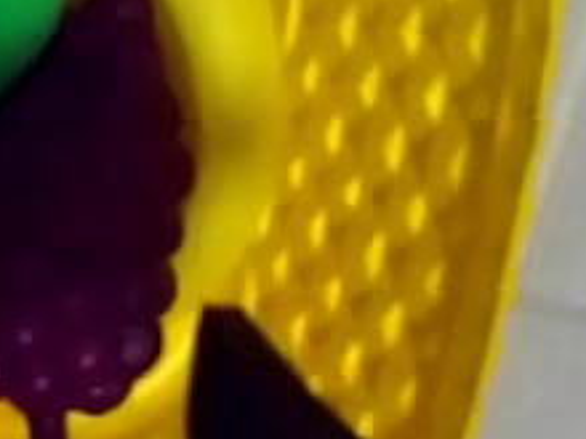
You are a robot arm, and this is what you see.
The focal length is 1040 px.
The spot at column 312, row 267 or the yellow basket at column 462, row 9, which one's closer?
yellow basket at column 462, row 9
Okay, the spot at column 6, row 248 versus the spot at column 206, row 192: which one's closer to the camera?
spot at column 6, row 248
depth of the spot at column 382, row 262
Measure in cm. No need to be exact. Number only.
26
